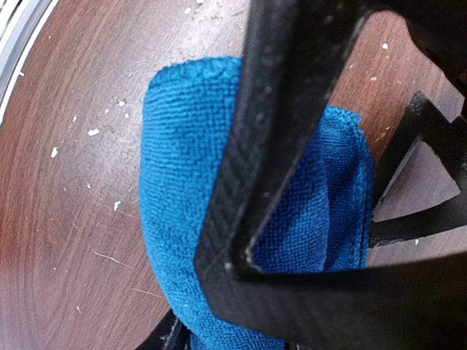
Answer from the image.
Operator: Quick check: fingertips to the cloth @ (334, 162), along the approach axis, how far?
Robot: About 0.026 metres
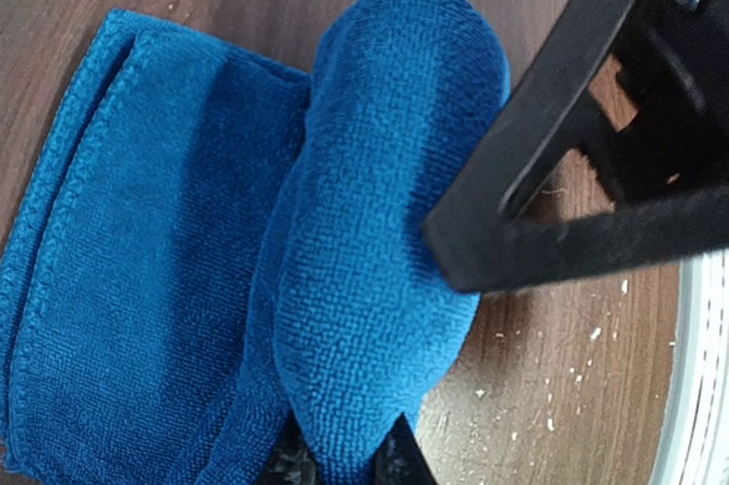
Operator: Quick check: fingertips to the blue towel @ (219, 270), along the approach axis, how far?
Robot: About 0.032 metres
